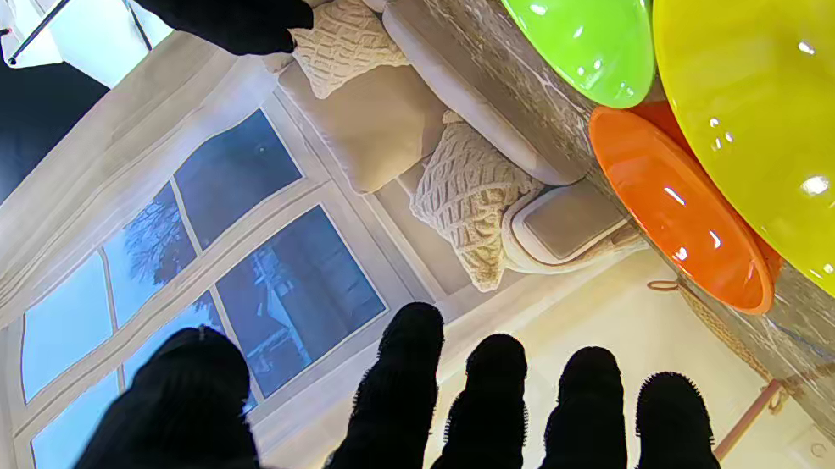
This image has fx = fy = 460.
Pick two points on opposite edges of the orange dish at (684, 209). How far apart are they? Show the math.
True size ~ 13.5 cm
Edge pixels: (612, 109), (763, 313)
Apparent size = sqrt((763 - 612)**2 + (313 - 109)**2) = 254 px
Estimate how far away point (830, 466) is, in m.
0.44
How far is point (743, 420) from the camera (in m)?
0.47
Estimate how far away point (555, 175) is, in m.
0.62
